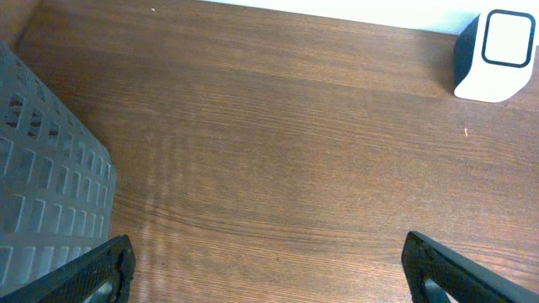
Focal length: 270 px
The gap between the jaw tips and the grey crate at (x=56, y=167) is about 26.6 cm.
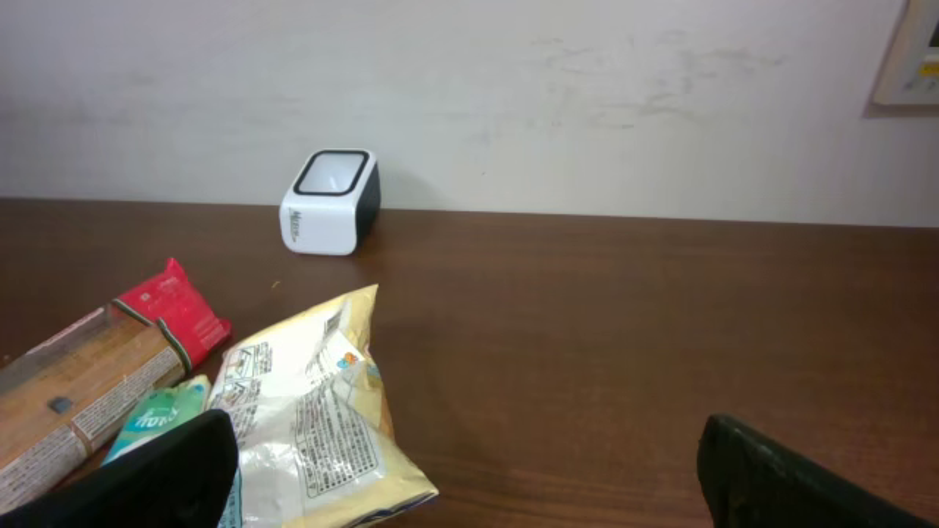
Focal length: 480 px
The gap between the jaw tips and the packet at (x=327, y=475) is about 16.2 cm.
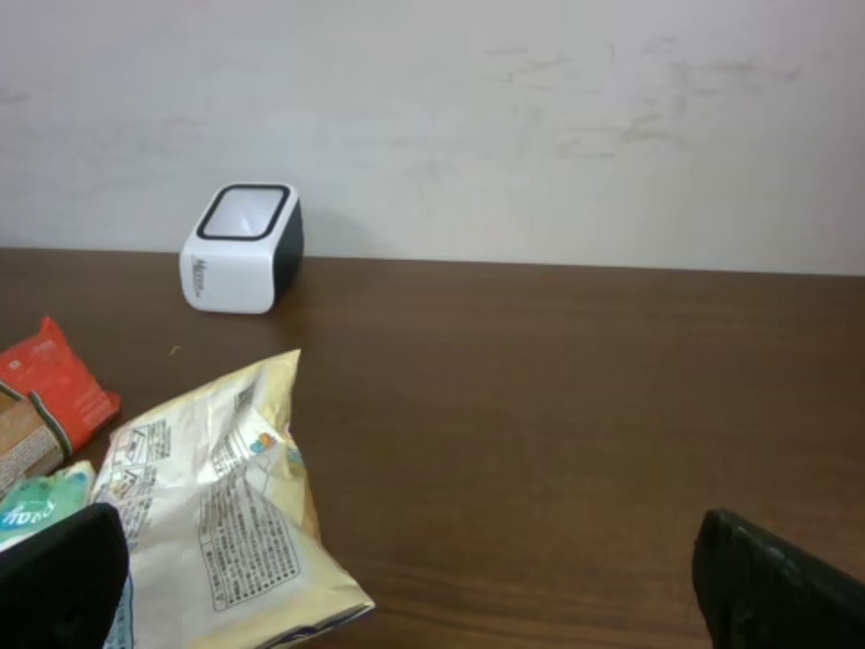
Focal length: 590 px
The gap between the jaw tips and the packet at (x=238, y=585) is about 16.2 cm.
